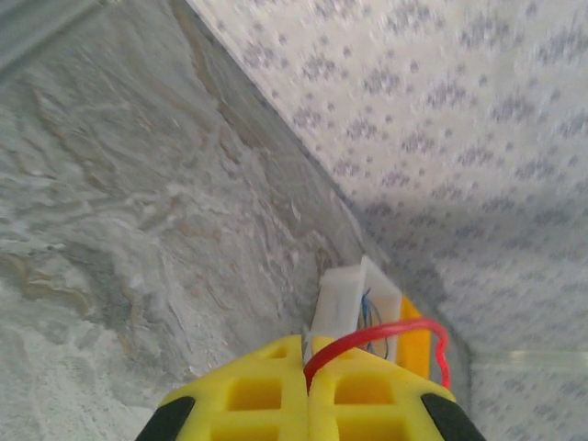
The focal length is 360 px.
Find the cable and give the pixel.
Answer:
[369, 333]

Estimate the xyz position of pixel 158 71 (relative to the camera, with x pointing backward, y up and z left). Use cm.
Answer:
(-41.0, 17.2, 16.0)

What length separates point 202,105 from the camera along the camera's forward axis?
44.9cm

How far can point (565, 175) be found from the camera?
52.2cm

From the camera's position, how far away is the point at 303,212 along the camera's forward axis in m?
0.563

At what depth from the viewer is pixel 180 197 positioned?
39.8cm

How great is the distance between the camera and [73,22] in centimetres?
34.7

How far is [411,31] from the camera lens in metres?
0.425

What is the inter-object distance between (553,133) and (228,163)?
1.420 ft

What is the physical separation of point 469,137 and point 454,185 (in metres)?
0.099

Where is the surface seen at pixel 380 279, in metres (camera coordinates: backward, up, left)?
(-0.549, -0.089, -0.125)

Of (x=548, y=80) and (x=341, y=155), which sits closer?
(x=548, y=80)

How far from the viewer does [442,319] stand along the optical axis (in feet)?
3.057

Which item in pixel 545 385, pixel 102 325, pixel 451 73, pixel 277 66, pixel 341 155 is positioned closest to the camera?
pixel 102 325

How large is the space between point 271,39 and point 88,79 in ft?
0.781

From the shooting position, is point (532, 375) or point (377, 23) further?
point (532, 375)

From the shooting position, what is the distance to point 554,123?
46.5cm

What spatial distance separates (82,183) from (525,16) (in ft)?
1.578
